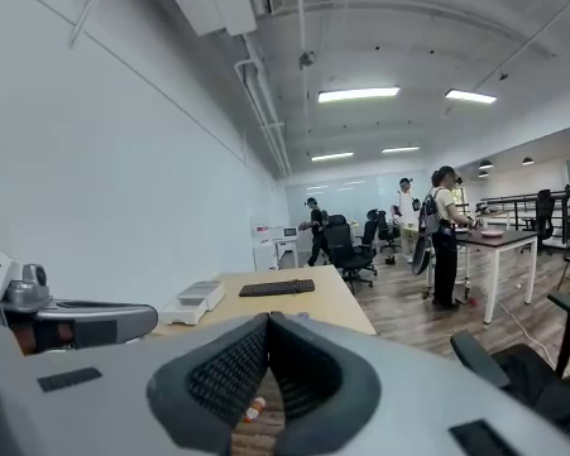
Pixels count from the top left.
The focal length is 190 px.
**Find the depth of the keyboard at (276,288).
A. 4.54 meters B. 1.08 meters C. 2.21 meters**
B. 1.08 meters

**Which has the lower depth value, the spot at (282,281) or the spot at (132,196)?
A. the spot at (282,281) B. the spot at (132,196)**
B. the spot at (132,196)

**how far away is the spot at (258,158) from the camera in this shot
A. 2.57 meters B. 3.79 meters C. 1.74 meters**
B. 3.79 meters

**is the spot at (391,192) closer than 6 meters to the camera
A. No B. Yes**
B. Yes

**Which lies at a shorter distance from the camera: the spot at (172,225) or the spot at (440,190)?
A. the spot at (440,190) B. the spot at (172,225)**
B. the spot at (172,225)

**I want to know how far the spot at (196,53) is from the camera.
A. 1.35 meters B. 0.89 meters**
A. 1.35 meters

